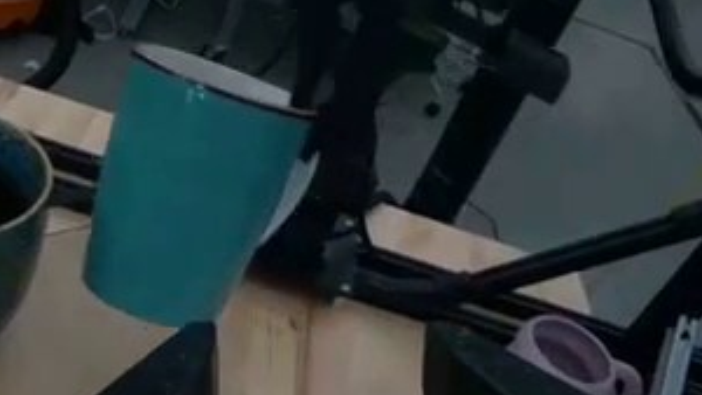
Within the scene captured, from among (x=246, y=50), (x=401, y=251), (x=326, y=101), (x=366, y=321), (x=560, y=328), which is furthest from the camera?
(x=246, y=50)

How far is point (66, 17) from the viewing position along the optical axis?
2469mm

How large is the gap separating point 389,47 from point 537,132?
10.456 ft

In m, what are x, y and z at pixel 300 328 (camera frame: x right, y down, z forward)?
(-0.049, 0.123, 0.706)

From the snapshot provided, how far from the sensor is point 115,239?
1.134 feet

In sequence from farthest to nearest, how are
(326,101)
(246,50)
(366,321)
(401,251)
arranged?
(246,50) → (401,251) → (366,321) → (326,101)

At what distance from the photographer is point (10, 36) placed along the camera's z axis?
247.5cm

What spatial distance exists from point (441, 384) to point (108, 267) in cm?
28.1

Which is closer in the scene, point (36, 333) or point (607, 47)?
point (36, 333)

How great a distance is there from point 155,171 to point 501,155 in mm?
2889

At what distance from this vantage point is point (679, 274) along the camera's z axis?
0.749m

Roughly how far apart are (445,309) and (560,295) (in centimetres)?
18.6

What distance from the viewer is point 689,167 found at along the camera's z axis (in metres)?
3.749

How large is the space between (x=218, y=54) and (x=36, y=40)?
2.150ft

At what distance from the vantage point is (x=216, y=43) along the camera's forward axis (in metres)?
2.837

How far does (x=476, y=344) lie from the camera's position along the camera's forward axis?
0.099 metres

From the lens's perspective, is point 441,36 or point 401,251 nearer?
point 441,36

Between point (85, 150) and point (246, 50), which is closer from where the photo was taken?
point (85, 150)

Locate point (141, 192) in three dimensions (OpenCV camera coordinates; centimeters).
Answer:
(-9.5, -0.2, 33.5)

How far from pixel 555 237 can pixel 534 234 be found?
100 mm

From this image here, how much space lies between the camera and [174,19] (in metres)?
2.979

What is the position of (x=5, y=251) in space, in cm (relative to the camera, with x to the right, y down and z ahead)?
(-15.4, 2.4, 32.3)

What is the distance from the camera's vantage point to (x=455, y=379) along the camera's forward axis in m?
0.093
